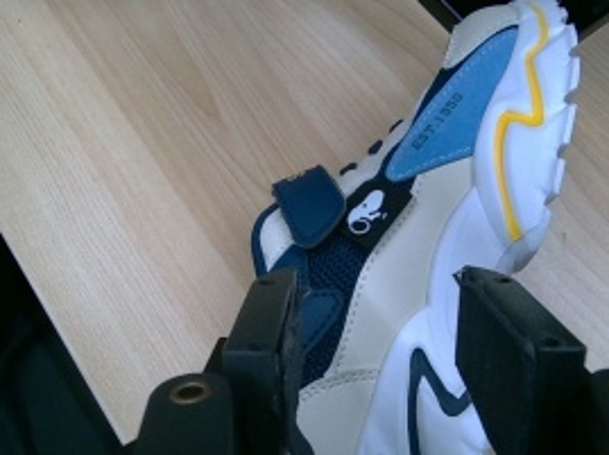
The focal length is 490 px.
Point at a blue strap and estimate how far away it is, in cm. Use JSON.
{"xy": [309, 195], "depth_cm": 17.0}
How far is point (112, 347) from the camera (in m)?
0.227
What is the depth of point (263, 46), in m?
0.269
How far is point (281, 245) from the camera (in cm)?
16.8
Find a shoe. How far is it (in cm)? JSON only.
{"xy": [431, 209], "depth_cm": 15.7}
